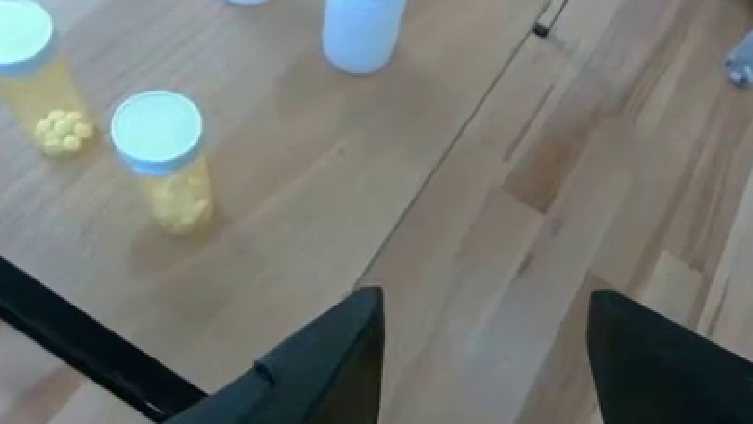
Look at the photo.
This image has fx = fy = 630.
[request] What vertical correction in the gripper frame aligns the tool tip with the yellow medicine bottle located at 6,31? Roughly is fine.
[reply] up: 0.04 m
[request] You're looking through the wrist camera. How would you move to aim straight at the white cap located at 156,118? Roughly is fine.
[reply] left: 0.10 m, up: 0.02 m
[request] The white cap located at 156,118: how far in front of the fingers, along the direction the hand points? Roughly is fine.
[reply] about 0.09 m
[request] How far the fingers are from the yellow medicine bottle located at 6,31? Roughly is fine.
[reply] about 0.18 m
